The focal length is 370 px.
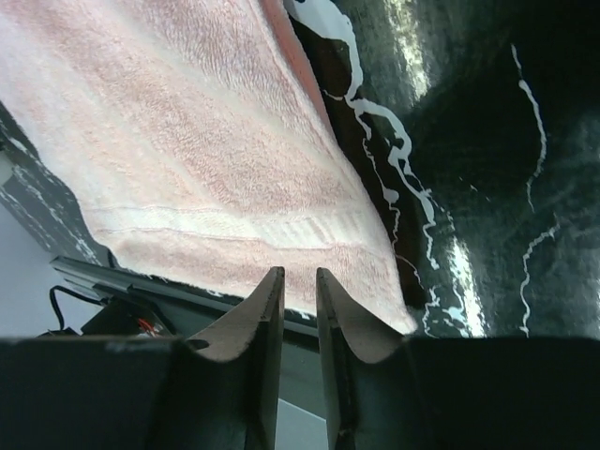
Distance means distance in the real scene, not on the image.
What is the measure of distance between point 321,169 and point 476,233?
0.219 feet

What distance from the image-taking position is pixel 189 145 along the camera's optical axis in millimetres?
192

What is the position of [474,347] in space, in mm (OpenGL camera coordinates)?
(16, -11, -34)

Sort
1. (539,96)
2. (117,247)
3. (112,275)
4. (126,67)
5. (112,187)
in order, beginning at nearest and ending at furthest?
(539,96), (126,67), (112,187), (117,247), (112,275)

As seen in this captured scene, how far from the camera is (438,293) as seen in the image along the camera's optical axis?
17.3 centimetres

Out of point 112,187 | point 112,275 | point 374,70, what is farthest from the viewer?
point 112,275

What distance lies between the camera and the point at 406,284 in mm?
181

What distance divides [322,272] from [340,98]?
0.214ft

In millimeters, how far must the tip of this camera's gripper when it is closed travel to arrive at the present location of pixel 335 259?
44

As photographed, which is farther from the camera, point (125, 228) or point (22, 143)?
point (22, 143)

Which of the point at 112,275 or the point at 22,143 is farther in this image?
the point at 112,275

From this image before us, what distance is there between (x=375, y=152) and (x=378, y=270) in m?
0.06

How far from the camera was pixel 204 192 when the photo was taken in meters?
0.21

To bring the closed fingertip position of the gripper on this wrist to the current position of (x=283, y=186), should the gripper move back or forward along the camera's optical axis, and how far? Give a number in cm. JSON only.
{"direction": "forward", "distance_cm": 2.5}

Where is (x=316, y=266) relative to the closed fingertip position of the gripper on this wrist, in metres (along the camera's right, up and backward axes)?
(0.009, -0.001, -0.053)

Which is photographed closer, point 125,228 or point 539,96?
point 539,96

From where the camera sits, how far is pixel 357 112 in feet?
0.45

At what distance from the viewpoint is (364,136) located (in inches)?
5.54

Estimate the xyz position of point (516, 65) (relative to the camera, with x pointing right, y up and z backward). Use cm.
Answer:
(5.8, 4.5, -10.0)

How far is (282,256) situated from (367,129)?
98 mm

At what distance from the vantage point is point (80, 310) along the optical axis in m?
0.77

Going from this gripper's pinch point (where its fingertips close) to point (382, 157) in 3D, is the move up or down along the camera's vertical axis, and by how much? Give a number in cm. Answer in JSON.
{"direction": "up", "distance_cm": 4.7}

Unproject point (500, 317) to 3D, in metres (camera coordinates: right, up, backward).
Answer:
(0.087, -0.039, -0.161)

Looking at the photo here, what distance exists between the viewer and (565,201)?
11.5 centimetres

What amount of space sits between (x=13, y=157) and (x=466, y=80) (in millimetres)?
485

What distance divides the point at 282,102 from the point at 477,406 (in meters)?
0.13

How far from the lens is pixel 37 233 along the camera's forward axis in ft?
1.98
